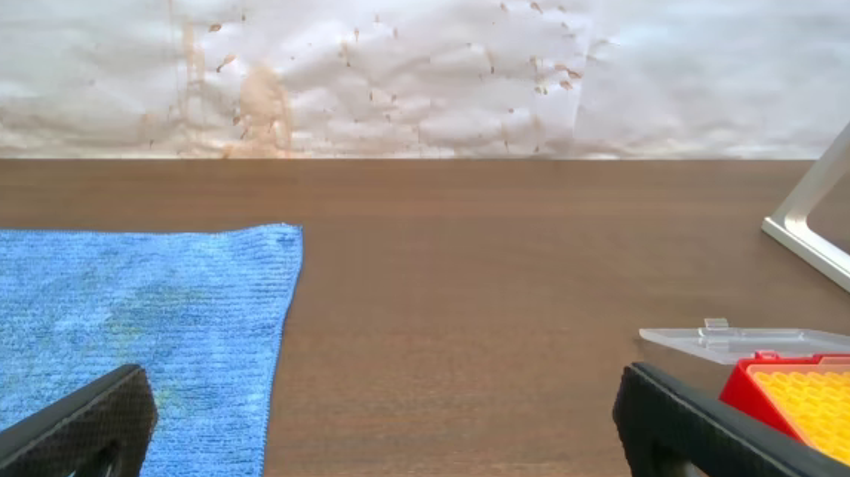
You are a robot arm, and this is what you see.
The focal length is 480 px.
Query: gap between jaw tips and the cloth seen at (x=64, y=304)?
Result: 14 inches.
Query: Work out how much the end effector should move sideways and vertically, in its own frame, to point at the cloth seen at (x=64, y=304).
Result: 10 inches left; 6 inches down.
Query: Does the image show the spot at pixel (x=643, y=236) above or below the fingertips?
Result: Above.
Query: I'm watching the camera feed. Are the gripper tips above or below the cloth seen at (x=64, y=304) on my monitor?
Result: Below.
